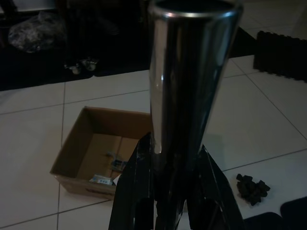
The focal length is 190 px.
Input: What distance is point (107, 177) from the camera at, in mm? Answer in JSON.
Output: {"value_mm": 643}
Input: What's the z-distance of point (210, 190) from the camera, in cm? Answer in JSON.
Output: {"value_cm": 6.3}
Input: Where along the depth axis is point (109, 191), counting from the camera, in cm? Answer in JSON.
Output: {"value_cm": 52.8}
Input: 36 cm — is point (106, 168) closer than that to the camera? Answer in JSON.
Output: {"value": false}
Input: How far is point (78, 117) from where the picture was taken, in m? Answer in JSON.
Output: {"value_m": 0.635}
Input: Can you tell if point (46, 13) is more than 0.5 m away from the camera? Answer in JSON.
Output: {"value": true}
